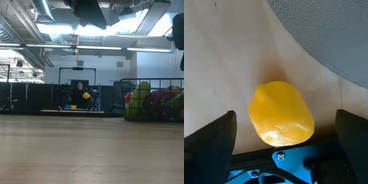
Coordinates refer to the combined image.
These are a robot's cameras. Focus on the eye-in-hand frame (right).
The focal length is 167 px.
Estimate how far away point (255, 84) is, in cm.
15.4
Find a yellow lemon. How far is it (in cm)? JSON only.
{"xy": [281, 113], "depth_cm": 12.4}
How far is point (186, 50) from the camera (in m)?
0.14
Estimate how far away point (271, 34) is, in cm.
12.7
